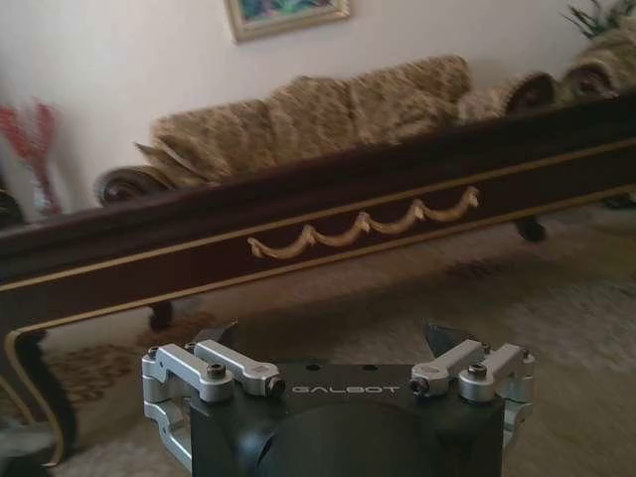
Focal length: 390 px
I want to know how far point 48,130 is from the camera. Reply in plain English.

I'd estimate 258.3 cm.

What's the depth to point 141,281? Reply in plain English.

It's 75.8 cm away.

Depth to point 188,75, please. Reply in plain English.

Maybe 264.2 cm.

Estimate the distance from the camera to point 218,267. Reply in plain English.

76.1 cm from the camera.

How far off is point 624,356 from whoever took this picture? Reply in plain English.

I'd estimate 77.0 cm.

Range to point 34,255? Reply in plain English.

The camera is 73.3 cm from point 34,255.

From this vantage point, how far off is point 504,23? Reply in plain English.

About 267.1 cm.

